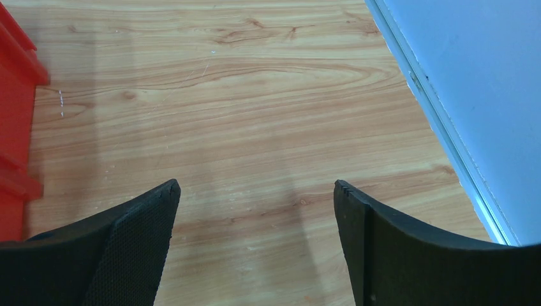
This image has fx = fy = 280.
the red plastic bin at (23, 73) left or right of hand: Left.
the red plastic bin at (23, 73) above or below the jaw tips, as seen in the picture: Above.
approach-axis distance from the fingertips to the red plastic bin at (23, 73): 8 centimetres.
